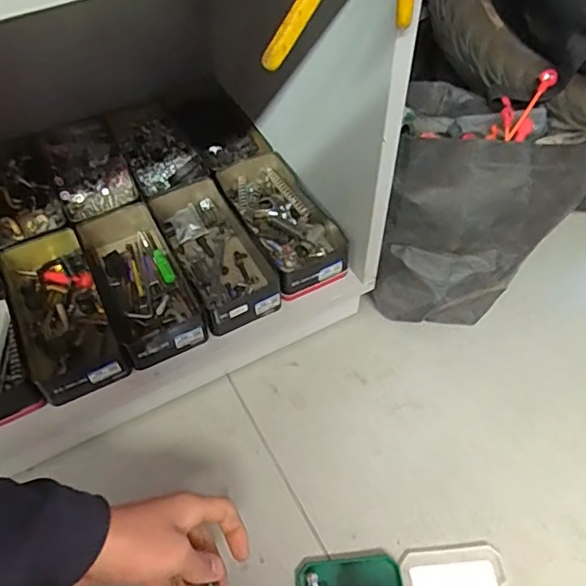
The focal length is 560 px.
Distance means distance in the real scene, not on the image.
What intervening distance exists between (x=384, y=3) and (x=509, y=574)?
0.511 m

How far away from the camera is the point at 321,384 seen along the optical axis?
65.7cm

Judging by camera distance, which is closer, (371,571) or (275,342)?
(371,571)

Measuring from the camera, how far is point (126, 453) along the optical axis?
0.620 meters

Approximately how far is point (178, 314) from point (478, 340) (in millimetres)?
369

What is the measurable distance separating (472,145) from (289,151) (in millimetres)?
219

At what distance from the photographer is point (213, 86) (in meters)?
0.823

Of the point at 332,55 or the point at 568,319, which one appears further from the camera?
the point at 568,319

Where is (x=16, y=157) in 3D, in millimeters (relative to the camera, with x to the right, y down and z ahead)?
(-370, -181, 743)

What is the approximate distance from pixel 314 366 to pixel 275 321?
0.278ft

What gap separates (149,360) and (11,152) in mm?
374

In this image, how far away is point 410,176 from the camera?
0.602 metres

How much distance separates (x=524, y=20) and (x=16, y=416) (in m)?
0.821

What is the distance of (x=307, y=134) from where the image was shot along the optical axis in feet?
2.087

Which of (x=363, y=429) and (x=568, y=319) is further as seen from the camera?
(x=568, y=319)

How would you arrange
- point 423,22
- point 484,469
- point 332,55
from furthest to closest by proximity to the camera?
point 423,22, point 484,469, point 332,55

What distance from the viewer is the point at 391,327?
0.707m

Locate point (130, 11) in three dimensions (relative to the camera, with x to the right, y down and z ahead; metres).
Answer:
(-0.160, -0.278, 0.549)

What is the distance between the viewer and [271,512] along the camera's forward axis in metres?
0.567

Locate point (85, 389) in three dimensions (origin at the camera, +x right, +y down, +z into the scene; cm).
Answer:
(-20.7, 9.6, 55.7)

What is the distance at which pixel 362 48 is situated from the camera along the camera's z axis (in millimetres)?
461

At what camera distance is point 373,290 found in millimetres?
683

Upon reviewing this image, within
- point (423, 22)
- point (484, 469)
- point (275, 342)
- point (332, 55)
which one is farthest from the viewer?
point (423, 22)
